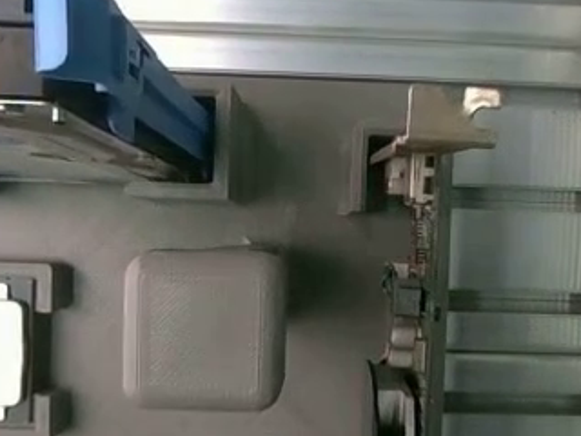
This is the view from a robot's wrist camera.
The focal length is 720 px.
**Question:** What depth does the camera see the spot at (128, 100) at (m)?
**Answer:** 0.15 m.

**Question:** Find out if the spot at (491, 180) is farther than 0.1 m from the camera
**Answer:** Yes.

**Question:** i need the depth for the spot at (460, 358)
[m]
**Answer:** 0.27 m.

